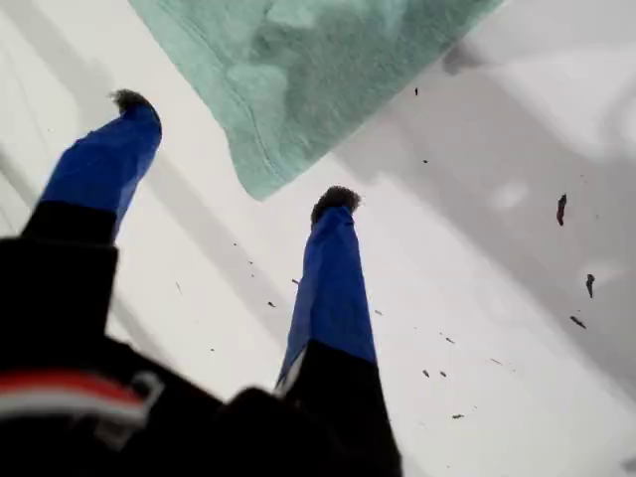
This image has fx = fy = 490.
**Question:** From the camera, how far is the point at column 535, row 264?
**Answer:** Approximately 0.169 metres

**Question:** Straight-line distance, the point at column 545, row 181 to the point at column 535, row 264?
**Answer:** Approximately 0.032 metres

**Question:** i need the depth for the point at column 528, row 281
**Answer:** Approximately 0.173 metres

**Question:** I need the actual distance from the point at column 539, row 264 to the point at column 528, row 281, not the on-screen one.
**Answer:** Approximately 0.008 metres

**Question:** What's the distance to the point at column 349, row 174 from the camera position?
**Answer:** Approximately 0.191 metres

